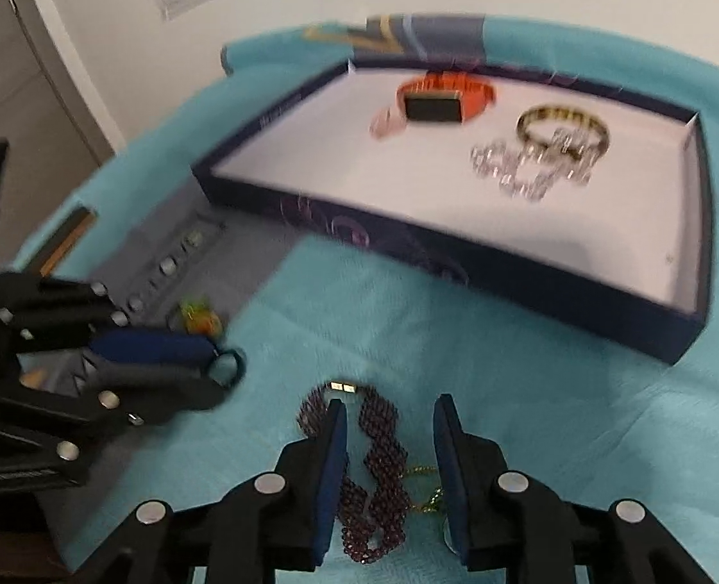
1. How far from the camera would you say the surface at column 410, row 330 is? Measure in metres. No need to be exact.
0.16 m.
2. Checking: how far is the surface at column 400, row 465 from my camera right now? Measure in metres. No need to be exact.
0.13 m.
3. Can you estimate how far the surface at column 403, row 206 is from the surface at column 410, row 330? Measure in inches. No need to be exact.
3 in.
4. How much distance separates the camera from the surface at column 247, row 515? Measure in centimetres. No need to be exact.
6 cm.
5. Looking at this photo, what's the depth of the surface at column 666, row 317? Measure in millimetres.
101 mm.
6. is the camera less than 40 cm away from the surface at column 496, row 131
Yes.
